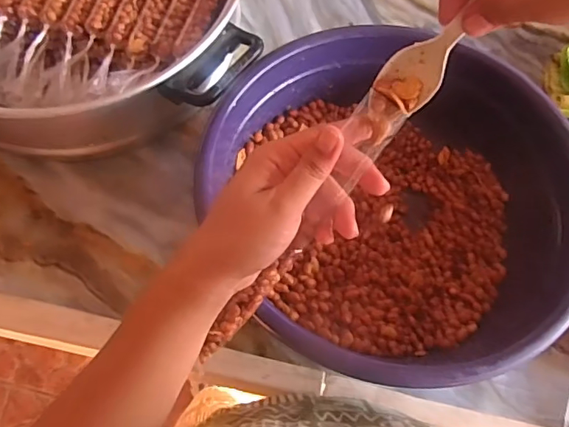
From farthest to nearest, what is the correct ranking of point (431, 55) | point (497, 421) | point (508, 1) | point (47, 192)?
1. point (47, 192)
2. point (497, 421)
3. point (431, 55)
4. point (508, 1)

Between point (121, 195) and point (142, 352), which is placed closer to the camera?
point (142, 352)

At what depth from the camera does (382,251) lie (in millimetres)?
488

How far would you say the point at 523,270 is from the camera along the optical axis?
473mm

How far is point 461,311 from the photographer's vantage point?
1.524ft

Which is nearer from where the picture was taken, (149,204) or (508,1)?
(508,1)

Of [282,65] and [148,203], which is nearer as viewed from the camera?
[282,65]

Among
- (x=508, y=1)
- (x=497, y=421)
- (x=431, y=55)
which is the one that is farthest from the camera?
(x=497, y=421)

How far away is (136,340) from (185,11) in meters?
0.35

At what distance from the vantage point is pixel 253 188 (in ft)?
0.96

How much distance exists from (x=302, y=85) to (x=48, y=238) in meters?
0.31

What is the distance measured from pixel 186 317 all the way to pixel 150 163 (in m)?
0.30

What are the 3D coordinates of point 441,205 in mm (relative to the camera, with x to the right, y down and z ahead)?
(164, -9, 532)

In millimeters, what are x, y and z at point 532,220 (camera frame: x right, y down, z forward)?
(237, 7, 489)

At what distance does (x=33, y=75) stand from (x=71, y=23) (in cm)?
7.0

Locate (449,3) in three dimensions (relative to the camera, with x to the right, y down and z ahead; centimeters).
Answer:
(8.5, -10.8, 26.0)

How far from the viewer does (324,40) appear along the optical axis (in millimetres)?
501

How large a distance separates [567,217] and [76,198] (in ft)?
1.57

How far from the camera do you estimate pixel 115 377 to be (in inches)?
12.17

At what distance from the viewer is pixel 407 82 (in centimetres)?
29.6

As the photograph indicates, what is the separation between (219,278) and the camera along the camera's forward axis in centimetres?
29.2

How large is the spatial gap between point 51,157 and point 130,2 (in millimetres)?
186

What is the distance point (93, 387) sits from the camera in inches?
12.31
